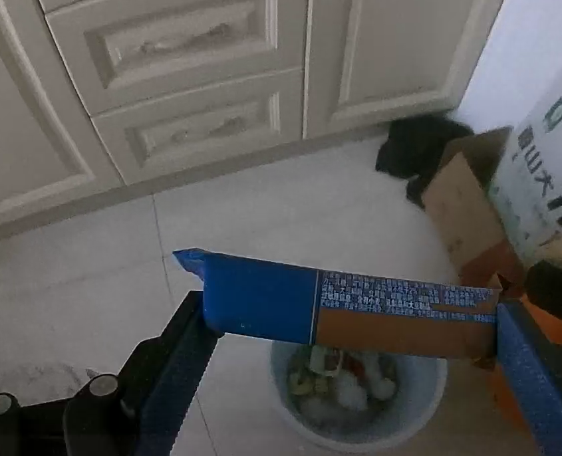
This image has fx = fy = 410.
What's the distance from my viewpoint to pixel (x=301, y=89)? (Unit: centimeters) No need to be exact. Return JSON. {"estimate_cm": 57}
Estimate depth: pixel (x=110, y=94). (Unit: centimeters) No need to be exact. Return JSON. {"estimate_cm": 48}
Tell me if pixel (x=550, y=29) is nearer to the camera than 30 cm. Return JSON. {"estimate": false}
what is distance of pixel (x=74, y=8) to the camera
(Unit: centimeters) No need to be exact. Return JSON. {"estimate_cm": 36}
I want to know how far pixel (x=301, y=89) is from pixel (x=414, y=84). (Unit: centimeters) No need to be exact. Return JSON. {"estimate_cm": 19}
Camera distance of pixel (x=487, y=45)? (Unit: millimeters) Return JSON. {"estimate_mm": 657}
